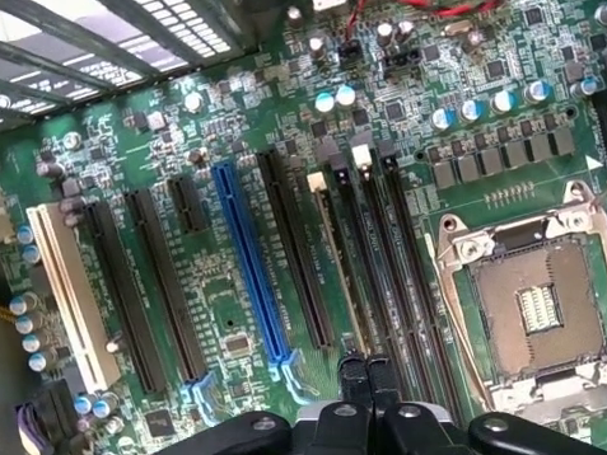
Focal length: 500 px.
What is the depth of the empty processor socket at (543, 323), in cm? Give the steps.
Physical size ≈ 8.4 cm
Endpoints: (517, 222), (566, 410)
Apparent size = √((566 - 517)² + (410 - 222)²) = 194 px
Depth = focal length × physical size / apparent size = 500 × 8.4 / 194 = 21.6 cm
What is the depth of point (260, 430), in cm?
10.0
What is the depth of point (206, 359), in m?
0.231
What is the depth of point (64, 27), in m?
0.146
